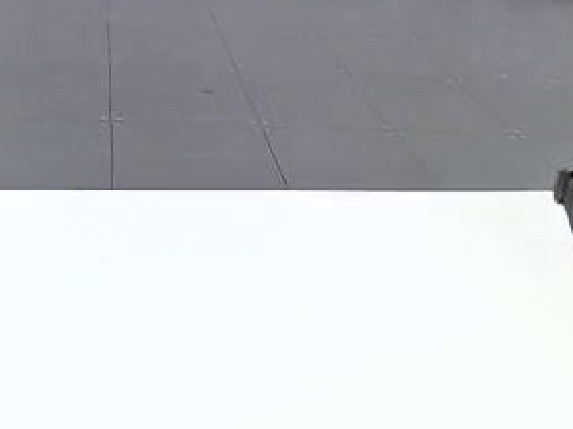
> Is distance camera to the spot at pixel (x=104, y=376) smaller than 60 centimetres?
yep
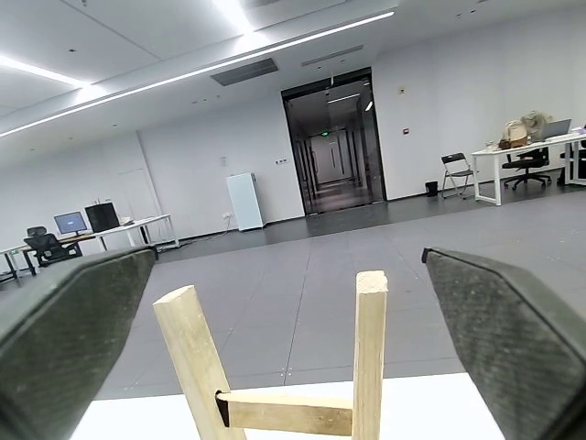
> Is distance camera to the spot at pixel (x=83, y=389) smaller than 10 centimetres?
yep
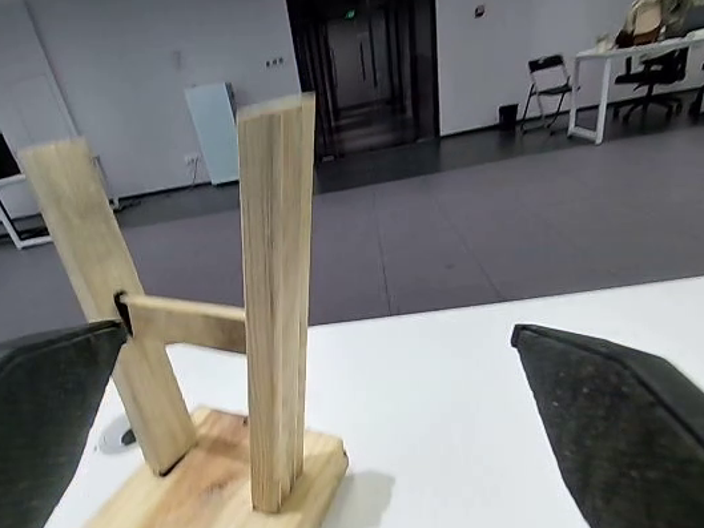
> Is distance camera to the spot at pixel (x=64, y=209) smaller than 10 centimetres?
nope
